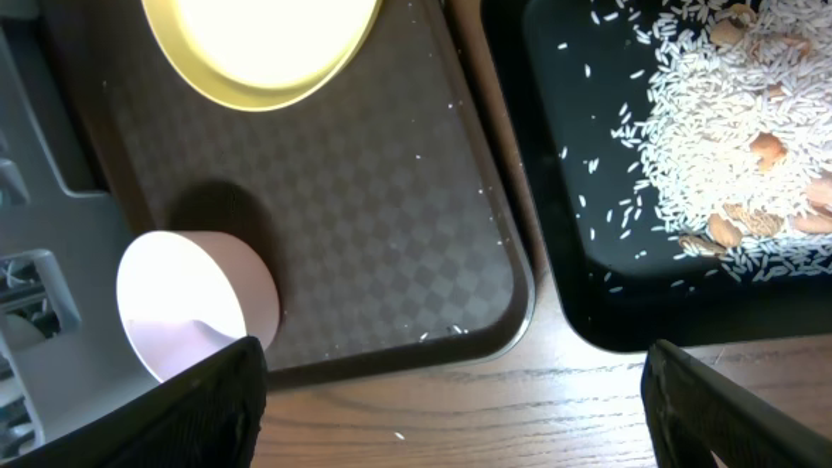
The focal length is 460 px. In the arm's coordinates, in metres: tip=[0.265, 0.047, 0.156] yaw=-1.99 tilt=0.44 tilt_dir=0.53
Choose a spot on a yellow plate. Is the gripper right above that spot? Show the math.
Yellow plate: at (262, 21)
Spot straight below the gripper: (554, 234)
Error right in the picture ≈ -0.190 m
Error up in the picture ≈ 0.119 m
Picture right, in the arm's axes = (cos(yaw), sin(yaw)) = (cos(-1.99), sin(-1.99)) = (-0.407, -0.913)
Picture up, in the arm's axes = (-sin(yaw), cos(yaw)) = (0.913, -0.407)
Move = error right * picture right + error up * picture up = -0.190 * (-0.407, -0.913) + 0.119 * (0.913, -0.407) = (0.186, 0.125) m
Goal = tip + move = (0.265, 0.047) + (0.186, 0.125) = (0.451, 0.172) m
Length of the move = sqrt(0.186^2 + 0.125^2) = 0.224 m
Lined up (within 0.02 m)? 0.224 >= 0.02, so no
